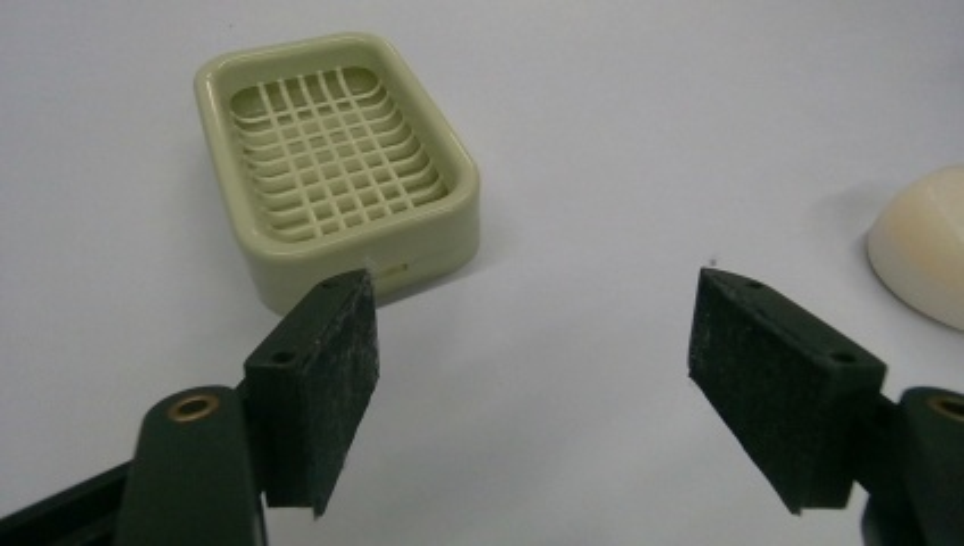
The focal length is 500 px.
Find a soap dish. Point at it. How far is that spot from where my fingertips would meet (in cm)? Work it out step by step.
Where the fingertips would meet: at (524, 306), depth ≈ 11.4 cm
Soap dish: at (333, 160), depth ≈ 20.4 cm
Ahead = object depth − fingertip depth = 20.4 − 11.4 = 9.0 cm
Right of the fingertips ≈ -7.1 cm
Down from the fingertips ≈ -5.4 cm
Total distance = √(ahead² + right² + down²) = √(9.0² + (-7.1)² + (-5.4)²) = 12.7 cm
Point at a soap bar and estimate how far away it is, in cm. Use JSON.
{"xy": [926, 242], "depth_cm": 18.1}
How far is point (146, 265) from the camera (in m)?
0.182
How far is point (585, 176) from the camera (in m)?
0.228
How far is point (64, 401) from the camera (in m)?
0.151
